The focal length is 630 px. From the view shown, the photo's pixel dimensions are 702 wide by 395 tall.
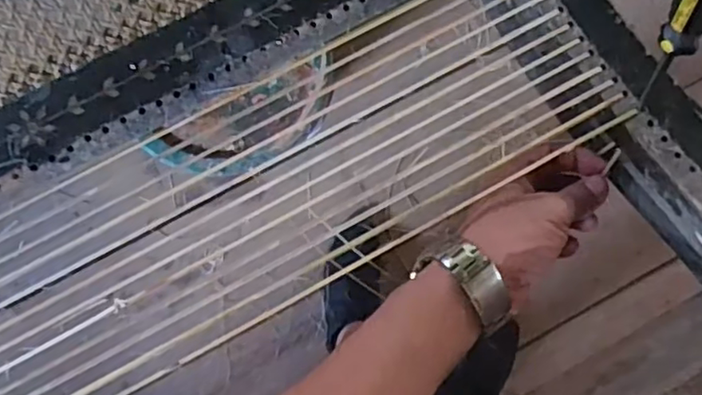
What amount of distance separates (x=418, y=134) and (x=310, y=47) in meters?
0.094

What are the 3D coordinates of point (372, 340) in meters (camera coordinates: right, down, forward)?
(0.013, 0.078, 0.359)

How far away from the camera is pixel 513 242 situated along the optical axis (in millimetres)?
385

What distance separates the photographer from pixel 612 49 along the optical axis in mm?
409

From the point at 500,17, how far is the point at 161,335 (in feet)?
0.999

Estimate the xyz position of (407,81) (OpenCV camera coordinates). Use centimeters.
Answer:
(3.9, -8.0, 42.6)

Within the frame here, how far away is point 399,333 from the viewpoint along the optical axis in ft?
1.175

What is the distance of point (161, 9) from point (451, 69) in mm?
196

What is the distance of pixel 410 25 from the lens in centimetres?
42.2

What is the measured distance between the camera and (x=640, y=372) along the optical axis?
0.364 m

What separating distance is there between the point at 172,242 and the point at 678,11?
0.325 metres

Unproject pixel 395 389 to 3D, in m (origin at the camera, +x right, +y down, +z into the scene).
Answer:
(0.025, 0.104, 0.356)

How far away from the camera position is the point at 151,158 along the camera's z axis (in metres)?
0.414

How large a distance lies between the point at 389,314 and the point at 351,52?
0.176m

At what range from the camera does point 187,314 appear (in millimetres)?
403

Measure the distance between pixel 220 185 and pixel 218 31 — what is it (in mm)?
102

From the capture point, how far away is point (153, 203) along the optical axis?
0.417 m

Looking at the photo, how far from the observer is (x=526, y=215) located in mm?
393
